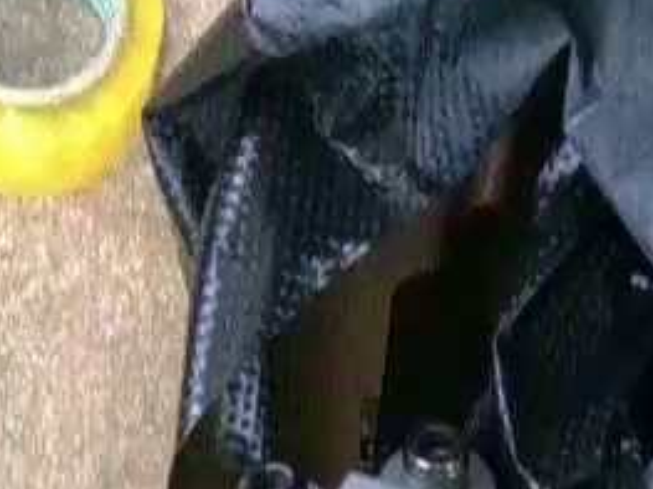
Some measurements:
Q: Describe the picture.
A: A close-up shows a crumpled, dark, shiny item with an opening, lying on a tan surface beside part of a yellow ring-shaped roll, with metallic parts at the bottom edge.
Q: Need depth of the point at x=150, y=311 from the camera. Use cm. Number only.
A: 41.2
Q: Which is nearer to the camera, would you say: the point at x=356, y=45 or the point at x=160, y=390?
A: point at x=356, y=45
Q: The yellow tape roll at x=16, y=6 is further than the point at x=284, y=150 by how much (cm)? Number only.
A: 31.8
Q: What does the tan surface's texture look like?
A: It has a fine, speckled grain.
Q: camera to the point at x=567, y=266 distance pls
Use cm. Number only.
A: 10.6
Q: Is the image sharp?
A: No, it's blurry and low resolution.
